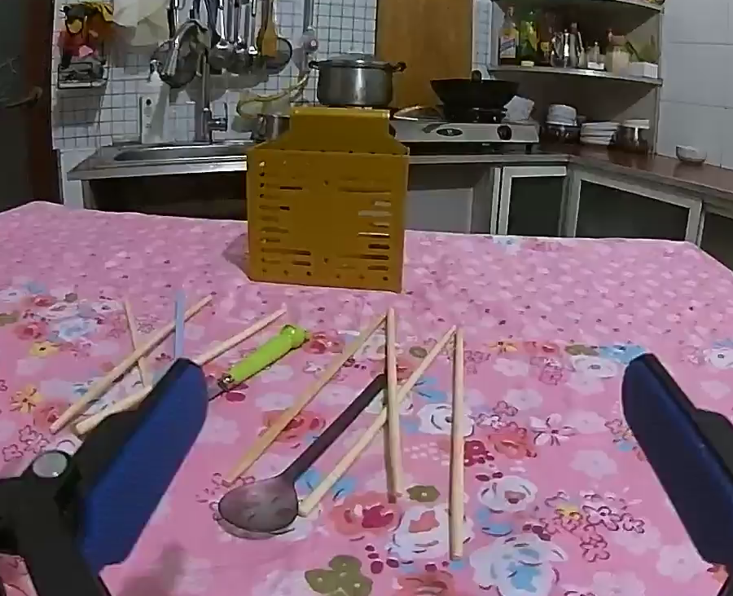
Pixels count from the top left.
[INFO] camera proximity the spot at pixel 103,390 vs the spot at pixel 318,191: the spot at pixel 103,390
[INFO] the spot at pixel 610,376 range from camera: 0.333 m
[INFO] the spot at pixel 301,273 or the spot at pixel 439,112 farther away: the spot at pixel 439,112
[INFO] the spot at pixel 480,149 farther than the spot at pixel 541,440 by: 1.192 m
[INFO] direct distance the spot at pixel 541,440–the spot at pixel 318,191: 0.293 m
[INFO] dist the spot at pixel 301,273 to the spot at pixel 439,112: 1.481 m
